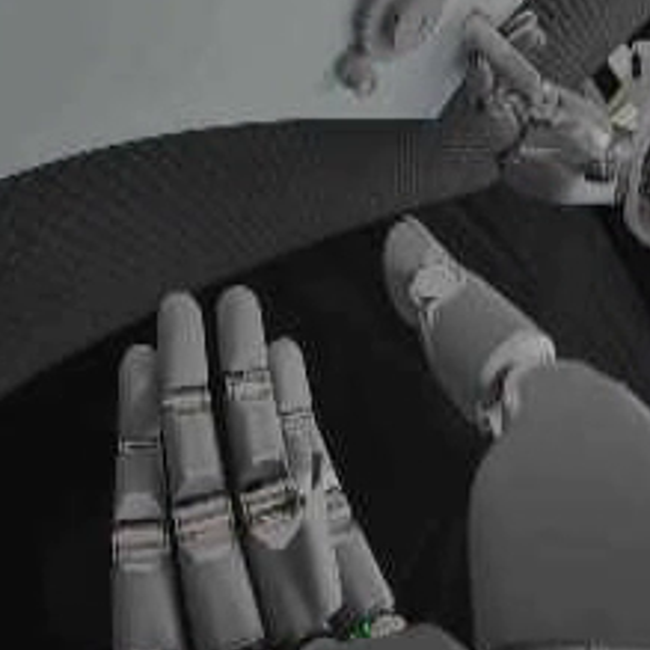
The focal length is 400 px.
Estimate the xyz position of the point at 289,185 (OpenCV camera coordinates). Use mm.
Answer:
(-28, -85, 303)

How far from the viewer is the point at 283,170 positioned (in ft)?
0.927

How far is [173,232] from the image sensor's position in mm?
249

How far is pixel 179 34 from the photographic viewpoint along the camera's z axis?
14.9 centimetres

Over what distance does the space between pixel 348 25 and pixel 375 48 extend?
18 millimetres

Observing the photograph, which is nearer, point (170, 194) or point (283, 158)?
point (170, 194)

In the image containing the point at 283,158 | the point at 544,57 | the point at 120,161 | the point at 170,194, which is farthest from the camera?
the point at 544,57

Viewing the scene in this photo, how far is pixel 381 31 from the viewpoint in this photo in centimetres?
20.2

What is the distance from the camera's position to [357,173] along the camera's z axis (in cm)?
36.3

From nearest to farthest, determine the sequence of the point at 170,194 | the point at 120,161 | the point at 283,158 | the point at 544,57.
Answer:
the point at 120,161
the point at 170,194
the point at 283,158
the point at 544,57

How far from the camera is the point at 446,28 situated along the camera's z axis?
0.254m

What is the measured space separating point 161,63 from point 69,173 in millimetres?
56

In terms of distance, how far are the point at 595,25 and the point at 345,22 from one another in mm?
407

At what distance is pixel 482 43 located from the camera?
0.252 metres

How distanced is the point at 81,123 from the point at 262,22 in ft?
0.281

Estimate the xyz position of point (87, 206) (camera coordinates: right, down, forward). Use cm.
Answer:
(-11.9, -4.9, 18.4)

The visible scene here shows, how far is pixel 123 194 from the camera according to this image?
0.196 m

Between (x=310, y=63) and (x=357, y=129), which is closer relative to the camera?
(x=310, y=63)

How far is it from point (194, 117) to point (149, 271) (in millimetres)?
100

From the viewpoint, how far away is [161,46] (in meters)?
0.148

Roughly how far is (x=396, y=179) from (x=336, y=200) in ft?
0.298

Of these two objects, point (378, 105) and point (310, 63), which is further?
point (378, 105)

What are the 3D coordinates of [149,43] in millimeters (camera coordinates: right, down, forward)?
(-72, -90, 143)
